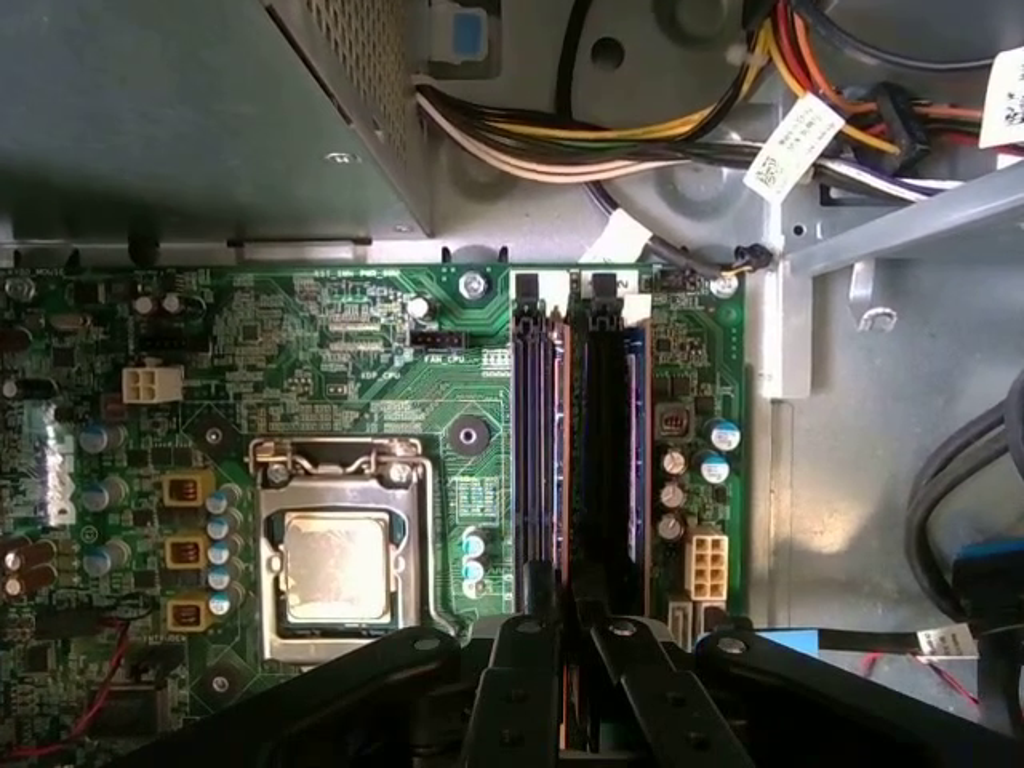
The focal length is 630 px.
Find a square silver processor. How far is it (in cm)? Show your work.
Pixel: (336, 576)
Opposite edges: (335, 512), (335, 623)
Size in the image = 623 − 512 = 111 px
Actual size ≈ 3.3 cm
Distance = focal length × actual size ÷ size in the image = 630 × 3.3 ÷ 111 = 18.7 cm
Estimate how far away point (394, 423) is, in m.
0.185
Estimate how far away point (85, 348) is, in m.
0.185
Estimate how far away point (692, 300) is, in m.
0.183
